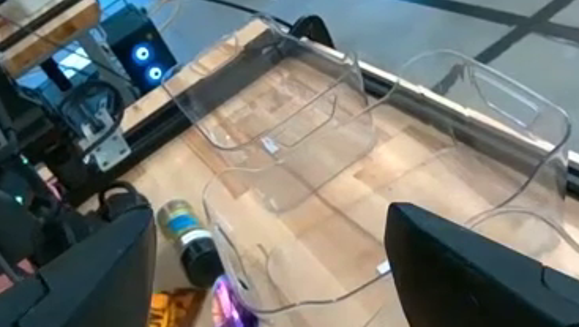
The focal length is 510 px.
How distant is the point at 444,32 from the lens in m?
2.21

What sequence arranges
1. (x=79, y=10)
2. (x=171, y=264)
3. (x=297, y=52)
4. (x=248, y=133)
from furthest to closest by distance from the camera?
(x=79, y=10) → (x=297, y=52) → (x=248, y=133) → (x=171, y=264)

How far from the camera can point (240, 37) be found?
2.897ft

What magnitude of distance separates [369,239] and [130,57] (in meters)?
2.13

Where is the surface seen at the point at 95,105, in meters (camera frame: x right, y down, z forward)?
(-0.325, -0.097, 0.831)

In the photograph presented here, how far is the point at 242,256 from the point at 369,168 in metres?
0.16

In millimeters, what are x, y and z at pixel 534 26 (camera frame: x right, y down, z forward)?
(908, -515, 2006)

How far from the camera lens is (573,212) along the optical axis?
426mm

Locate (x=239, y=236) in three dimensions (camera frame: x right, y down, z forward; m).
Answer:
(-0.055, 0.077, 0.551)

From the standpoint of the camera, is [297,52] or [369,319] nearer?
[369,319]

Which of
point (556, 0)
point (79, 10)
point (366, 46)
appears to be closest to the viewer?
point (79, 10)

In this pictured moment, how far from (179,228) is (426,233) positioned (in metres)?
0.45

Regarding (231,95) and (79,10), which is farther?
(79,10)

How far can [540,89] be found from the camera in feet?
5.80

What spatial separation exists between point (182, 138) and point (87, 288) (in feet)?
2.26

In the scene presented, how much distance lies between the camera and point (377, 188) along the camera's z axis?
0.52 meters

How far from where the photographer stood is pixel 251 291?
491mm

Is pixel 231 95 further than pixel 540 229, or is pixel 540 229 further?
pixel 231 95

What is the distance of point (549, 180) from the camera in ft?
1.47

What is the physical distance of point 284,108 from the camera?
0.69 meters

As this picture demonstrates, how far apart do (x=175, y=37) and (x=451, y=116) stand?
3022 millimetres

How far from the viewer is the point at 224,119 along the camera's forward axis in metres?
0.73

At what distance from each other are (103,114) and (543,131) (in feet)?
2.04
